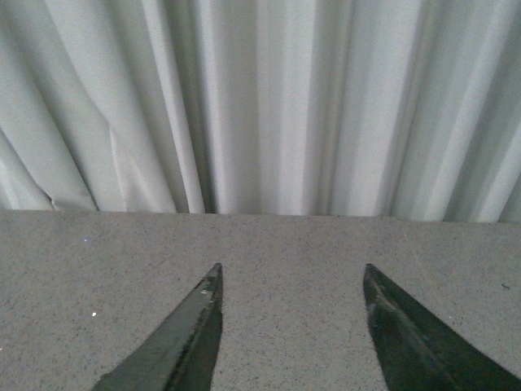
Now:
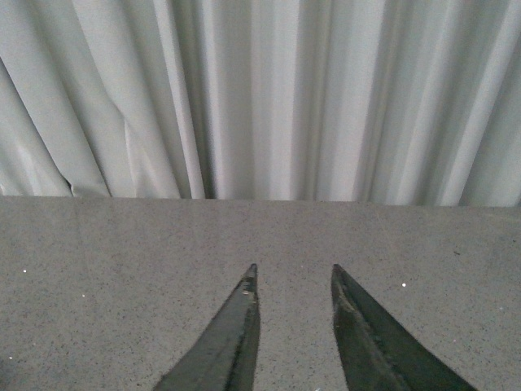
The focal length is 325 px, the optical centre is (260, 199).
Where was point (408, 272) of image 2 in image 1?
[449, 313]
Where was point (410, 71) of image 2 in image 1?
[449, 65]
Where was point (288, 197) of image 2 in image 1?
[300, 212]
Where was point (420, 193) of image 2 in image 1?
[452, 207]
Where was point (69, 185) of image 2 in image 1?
[49, 198]
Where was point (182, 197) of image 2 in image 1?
[178, 211]
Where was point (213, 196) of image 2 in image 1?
[214, 211]
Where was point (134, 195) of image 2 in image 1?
[124, 208]
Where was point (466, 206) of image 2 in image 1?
[508, 223]
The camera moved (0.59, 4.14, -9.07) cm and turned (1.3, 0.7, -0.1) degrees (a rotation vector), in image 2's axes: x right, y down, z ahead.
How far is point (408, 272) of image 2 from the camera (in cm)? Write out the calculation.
Same point in image 1: (449, 313)
Lens distortion: small
With the camera's turn undone = (449, 313) rotated by (-1.3, -0.7, 0.1) degrees = (445, 321)
Shift in y = 321 - 272 = 49 px
Pixels from centre = 321 - 199 = 122 px
Depth = (focal length * move down - pixels from centre * move ahead) / shift = (325 * 4.14 - 122 * (-9.07)) / 49 = (1345.5 - (-1106.54)) / 49 = 2452.04 / 49 = 50.0 cm
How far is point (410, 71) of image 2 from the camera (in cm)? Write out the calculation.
Same point in image 1: (449, 65)
Lens distortion: small
With the camera's turn undone = (449, 65) rotated by (-1.3, -0.7, 0.1) degrees = (442, 75)
Shift in x = 442 - 410 = 32 px
Pixels from centre = 442 - 260 = 182 px
Depth = (focal length * move right - pixels from centre * move ahead) / shift = (325 * 0.59 - 182 * (-9.07)) / 32 = (191.75 - (-1650.74)) / 32 = 1842.49 / 32 = 57.6 cm
